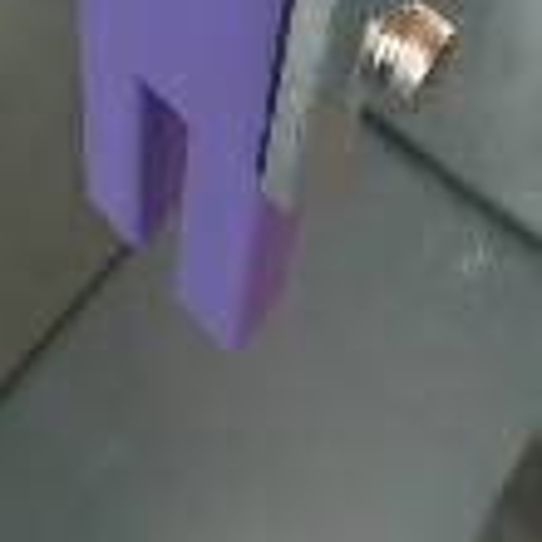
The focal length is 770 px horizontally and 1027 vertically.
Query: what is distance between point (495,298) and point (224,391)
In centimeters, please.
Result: Approx. 18.8 centimeters.
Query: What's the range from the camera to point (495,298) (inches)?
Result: Approx. 21.3 inches.
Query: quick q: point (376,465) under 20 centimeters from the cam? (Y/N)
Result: N.
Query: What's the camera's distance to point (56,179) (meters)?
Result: Approx. 0.474 meters.
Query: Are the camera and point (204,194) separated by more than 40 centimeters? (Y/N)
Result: N.
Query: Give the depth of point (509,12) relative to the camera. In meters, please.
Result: Approx. 0.557 meters.
